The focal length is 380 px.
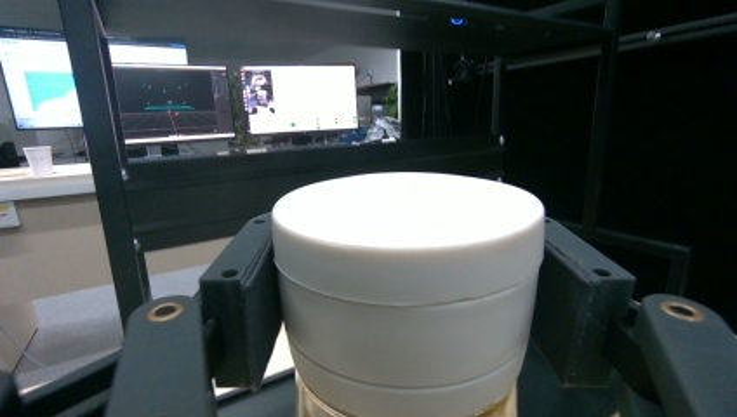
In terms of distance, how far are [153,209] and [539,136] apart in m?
1.123

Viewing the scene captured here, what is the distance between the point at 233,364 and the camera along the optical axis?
0.237 feet

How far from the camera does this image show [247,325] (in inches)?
2.73

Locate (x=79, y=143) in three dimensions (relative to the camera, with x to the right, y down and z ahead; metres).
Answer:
(-2.795, -0.646, 3.622)

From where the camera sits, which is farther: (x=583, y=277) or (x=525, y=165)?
(x=525, y=165)

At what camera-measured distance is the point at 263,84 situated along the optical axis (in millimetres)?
1712

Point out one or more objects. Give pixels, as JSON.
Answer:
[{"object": "lid", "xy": [409, 228]}]

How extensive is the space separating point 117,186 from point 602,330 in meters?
0.231

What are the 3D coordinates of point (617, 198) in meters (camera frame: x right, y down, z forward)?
(0.617, -0.028, 0.927)

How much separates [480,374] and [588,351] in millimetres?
24

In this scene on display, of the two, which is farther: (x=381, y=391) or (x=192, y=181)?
(x=192, y=181)

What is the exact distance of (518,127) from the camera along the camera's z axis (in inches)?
46.51

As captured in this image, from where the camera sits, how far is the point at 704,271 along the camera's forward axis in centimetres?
80.2

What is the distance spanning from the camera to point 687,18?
79.2 cm

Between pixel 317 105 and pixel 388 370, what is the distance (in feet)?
6.077

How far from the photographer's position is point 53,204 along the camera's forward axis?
1.121 m

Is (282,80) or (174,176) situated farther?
(282,80)

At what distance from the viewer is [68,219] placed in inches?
45.02
